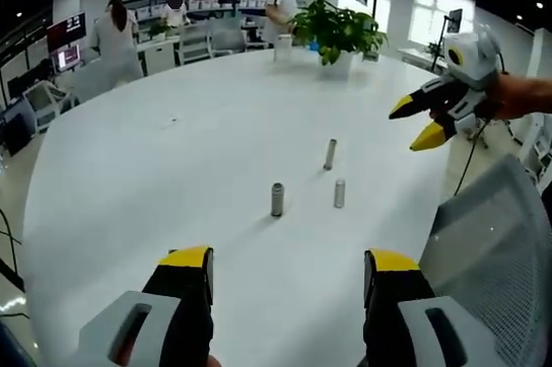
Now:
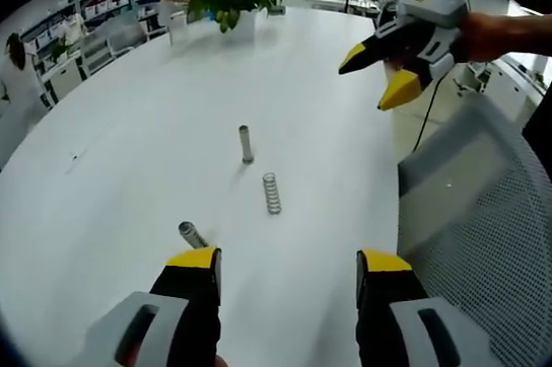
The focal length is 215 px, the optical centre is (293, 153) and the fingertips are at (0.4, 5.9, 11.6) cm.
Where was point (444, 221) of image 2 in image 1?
[467, 264]
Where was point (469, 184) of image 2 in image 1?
[490, 232]
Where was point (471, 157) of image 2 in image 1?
[493, 206]
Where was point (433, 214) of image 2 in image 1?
[458, 255]
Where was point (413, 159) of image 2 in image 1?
[451, 202]
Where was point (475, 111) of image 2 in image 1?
[505, 167]
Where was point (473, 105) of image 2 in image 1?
[504, 163]
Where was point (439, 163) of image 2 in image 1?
[469, 209]
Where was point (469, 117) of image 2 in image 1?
[498, 172]
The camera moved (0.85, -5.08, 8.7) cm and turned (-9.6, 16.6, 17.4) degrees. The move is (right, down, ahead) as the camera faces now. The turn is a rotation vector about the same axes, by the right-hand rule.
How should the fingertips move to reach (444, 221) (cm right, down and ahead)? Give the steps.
In image 1: (467, 264)
Lens distortion: too large to triangulate
Depth ~ 20.6 cm
Right of the camera ~ 18.6 cm
Down from the camera ~ 8.3 cm
From the fingertips = (right, down, depth) - fingertips = (18.6, 8.3, 20.6) - (0.4, 5.9, 11.6) = (18.2, 2.4, 9.0) cm
Between the fingers? no
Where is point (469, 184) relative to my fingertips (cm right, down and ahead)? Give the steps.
In image 1: (490, 232)
Lens distortion: too large to triangulate
Depth ~ 19.1 cm
Right of the camera ~ 21.0 cm
Down from the camera ~ 3.6 cm
From the fingertips = (right, down, depth) - fingertips = (21.0, 3.6, 19.1) - (0.4, 5.9, 11.6) = (20.6, -2.3, 7.5) cm
Between the fingers? no
